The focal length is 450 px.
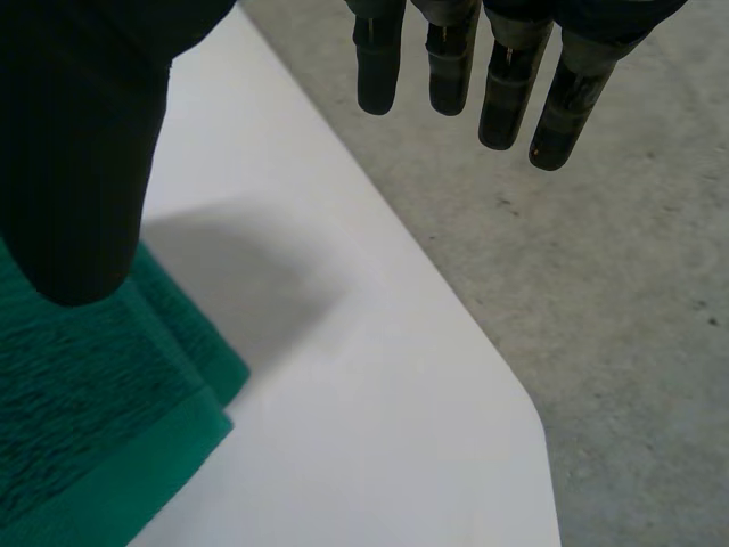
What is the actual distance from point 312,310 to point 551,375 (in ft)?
1.15

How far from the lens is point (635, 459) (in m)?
0.54

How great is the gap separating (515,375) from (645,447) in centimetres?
17.4

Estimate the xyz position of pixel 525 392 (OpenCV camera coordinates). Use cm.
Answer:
(20.1, 14.9, 54.4)

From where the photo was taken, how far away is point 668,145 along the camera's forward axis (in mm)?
436

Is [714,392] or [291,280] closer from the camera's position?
[291,280]

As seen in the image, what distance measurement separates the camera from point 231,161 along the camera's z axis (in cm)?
35.6

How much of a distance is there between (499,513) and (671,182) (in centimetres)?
35.7

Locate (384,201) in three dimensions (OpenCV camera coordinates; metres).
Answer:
(0.028, -0.080, 0.525)

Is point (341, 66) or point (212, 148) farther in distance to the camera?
point (341, 66)

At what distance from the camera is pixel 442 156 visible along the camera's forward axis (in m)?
0.50

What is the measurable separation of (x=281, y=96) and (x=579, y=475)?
0.59 meters

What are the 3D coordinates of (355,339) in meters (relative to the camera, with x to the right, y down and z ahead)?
(-0.004, 0.055, 0.356)

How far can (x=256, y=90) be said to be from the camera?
0.44 metres

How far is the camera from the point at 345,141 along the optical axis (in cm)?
52.3

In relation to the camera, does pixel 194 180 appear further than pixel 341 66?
No

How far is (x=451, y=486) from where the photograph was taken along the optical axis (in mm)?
343

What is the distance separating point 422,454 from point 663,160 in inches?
14.55

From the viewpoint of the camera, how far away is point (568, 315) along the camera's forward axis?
0.51 m

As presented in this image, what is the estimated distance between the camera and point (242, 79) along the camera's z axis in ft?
1.42

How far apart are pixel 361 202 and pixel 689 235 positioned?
1.111 feet
